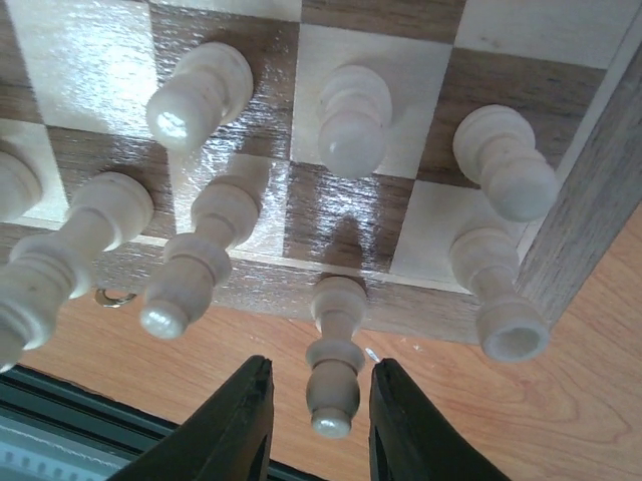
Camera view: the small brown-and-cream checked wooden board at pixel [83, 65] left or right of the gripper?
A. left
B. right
A. left
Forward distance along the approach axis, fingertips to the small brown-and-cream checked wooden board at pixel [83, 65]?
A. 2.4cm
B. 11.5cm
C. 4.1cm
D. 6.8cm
A. 2.4cm
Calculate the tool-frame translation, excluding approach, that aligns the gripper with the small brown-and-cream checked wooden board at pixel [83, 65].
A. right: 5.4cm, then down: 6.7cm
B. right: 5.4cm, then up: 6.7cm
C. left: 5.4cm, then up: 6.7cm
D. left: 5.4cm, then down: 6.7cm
C. left: 5.4cm, then up: 6.7cm
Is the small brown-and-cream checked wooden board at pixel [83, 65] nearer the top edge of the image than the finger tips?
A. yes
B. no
A. yes
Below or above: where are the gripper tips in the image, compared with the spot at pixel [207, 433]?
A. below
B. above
B. above
